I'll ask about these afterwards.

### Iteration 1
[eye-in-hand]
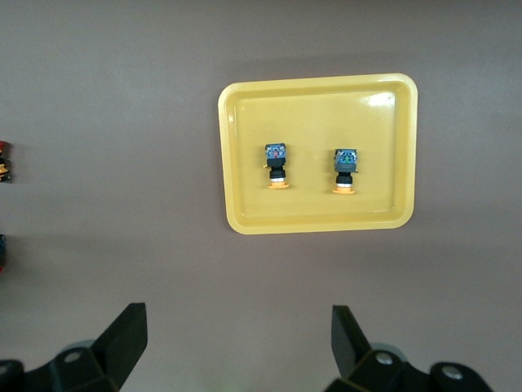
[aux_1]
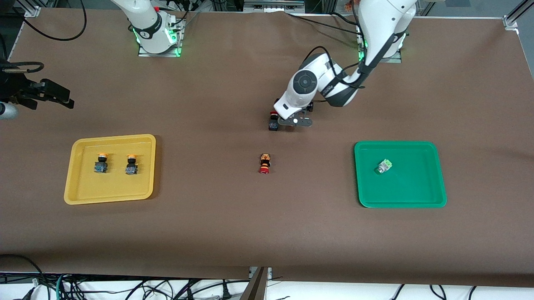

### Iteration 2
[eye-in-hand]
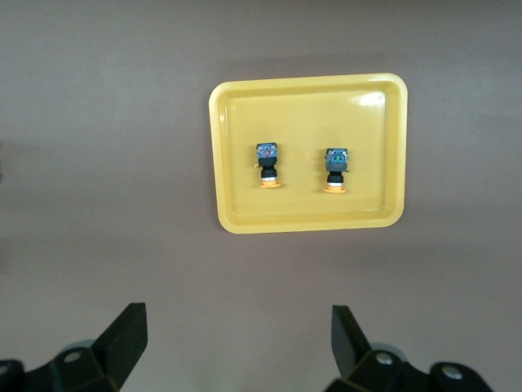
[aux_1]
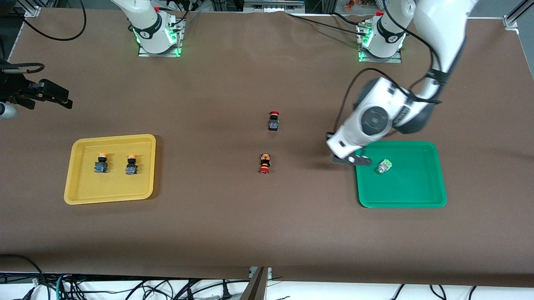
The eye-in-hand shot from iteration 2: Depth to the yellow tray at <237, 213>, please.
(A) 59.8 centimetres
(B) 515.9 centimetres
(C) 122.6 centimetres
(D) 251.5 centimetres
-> A
